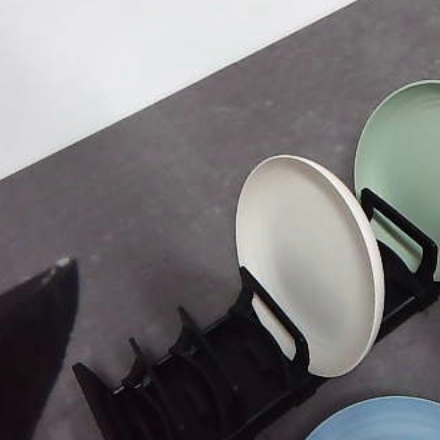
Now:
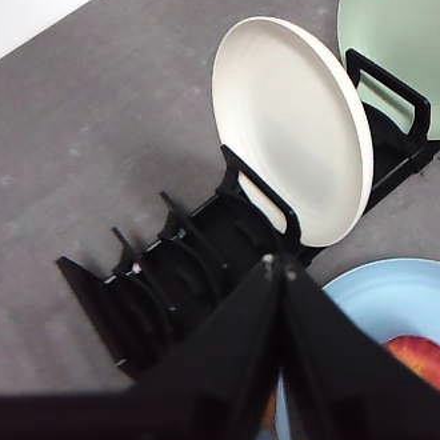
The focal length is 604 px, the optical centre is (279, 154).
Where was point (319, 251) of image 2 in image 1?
[324, 381]
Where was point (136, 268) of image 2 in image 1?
[146, 381]
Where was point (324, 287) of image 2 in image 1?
[328, 419]
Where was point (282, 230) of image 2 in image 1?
[290, 356]
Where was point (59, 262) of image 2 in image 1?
[74, 367]
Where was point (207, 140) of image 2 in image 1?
[223, 258]
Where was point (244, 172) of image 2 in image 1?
[259, 295]
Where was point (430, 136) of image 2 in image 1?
[436, 278]
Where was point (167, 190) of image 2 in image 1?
[183, 304]
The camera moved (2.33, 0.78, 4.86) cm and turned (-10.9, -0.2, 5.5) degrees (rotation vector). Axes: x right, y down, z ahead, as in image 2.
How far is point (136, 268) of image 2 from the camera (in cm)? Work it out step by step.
Match in image 1: (146, 381)
Lens distortion: small
Without the rotation = (146, 381) rotated by (10.9, 0.2, -5.5) degrees = (171, 268)
Parallax in x = 171 - 136 = 35 px
Pixels from centre = 171 - 279 = -108 px
Depth = (focal length * move right - pixels from centre * move ahead) / parallax = (604 * 2.33 - (-108) * 4.86) / 35 = (1407.32 - (-524.88)) / 35 = 1932.2 / 35 = 55.2 cm
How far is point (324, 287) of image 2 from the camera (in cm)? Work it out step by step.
Match in image 1: (328, 419)
Lens distortion: small
Without the rotation = (328, 419) rotated by (10.9, 0.2, -5.5) degrees = (345, 286)
Parallax in x = 345 - 324 = 21 px
Pixels from centre = 345 - 279 = 66 px
Depth = (focal length * move right - pixels from centre * move ahead) / parallax = (604 * 2.33 - 66 * 4.86) / 21 = (1407.32 - 320.76) / 21 = 1086.56 / 21 = 51.7 cm
